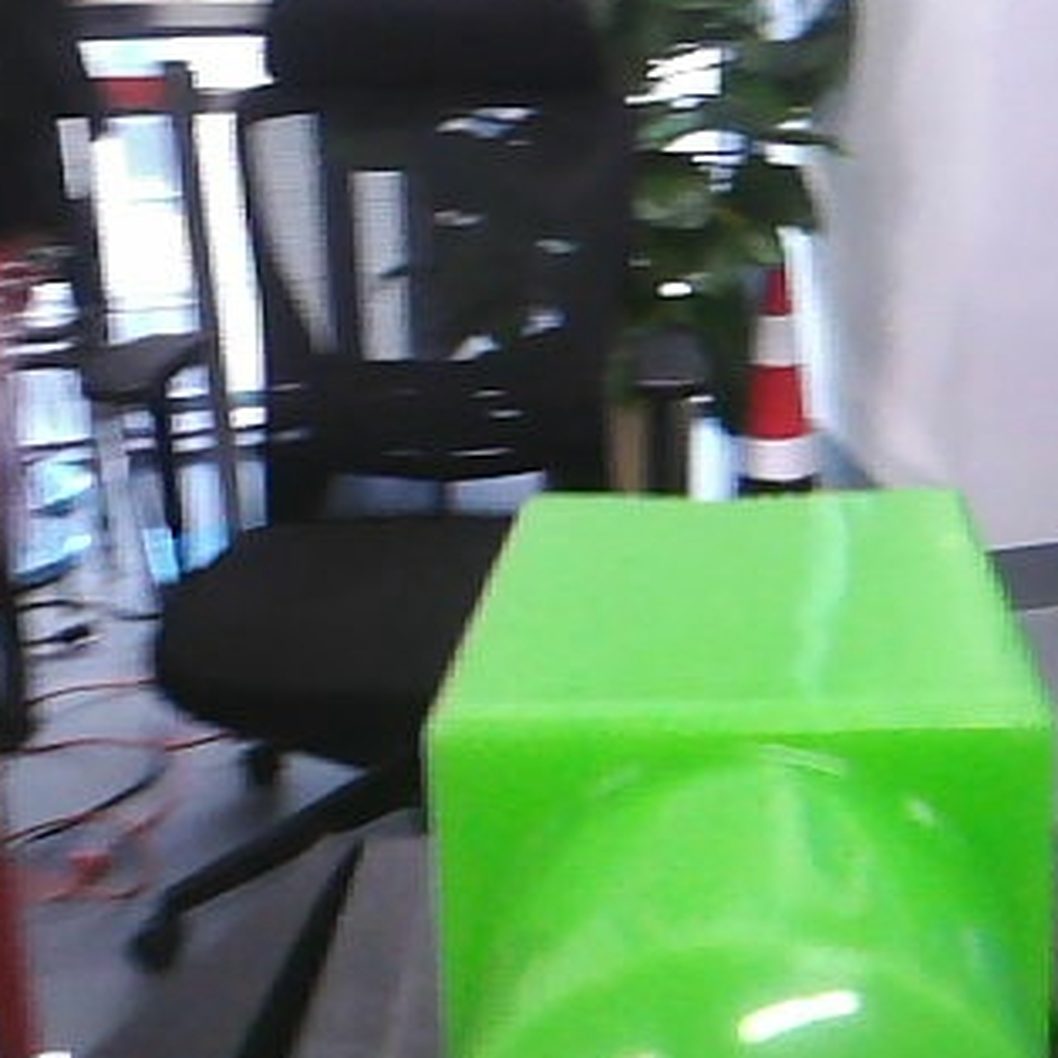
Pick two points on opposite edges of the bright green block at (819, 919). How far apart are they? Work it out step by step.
True span: about 3.2 cm
Edge pixels: (439, 919), (1052, 919)
Span in pixels = 1052 - 439 = 613 px
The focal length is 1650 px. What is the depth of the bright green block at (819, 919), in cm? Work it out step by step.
Depth = focal length * true span / span in pixels = 1650 * 3.2 / 613 = 8.6 cm
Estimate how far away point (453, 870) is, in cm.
8.8
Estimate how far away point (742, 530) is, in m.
0.115
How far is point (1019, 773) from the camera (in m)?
0.087
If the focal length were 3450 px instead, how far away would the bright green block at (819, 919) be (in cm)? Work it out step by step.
Depth = focal length * true span / span in pixels = 3450 * 3.2 / 613 = 18.0 cm
